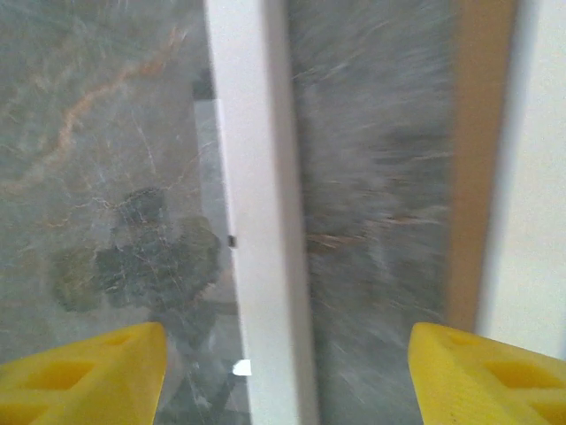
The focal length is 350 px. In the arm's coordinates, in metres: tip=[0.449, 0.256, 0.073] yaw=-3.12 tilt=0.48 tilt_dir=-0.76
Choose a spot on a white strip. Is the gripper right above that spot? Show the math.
White strip: pixel (246, 28)
Going straight down, the gripper lands at: (330, 283)
Offset right in the picture ≈ -0.023 m
Offset up in the picture ≈ 0.092 m
Picture right, in the arm's axes = (cos(yaw), sin(yaw)) = (cos(-3.12), sin(-3.12)) = (-1.000, -0.022)
Picture up, in the arm's axes = (-sin(yaw), cos(yaw)) = (0.022, -1.000)
Move = offset right · picture right + offset up · picture up = -0.023 · (-1.000, -0.022) + 0.092 · (0.022, -1.000) = (0.025, -0.091) m
Target = tip + move = (0.449, 0.256) + (0.025, -0.091) = (0.474, 0.165) m
Length of the move = √(0.025² + (-0.091)²) = 0.094 m
Lined up (within 0.02 m)? 0.094 ≥ 0.02, so no
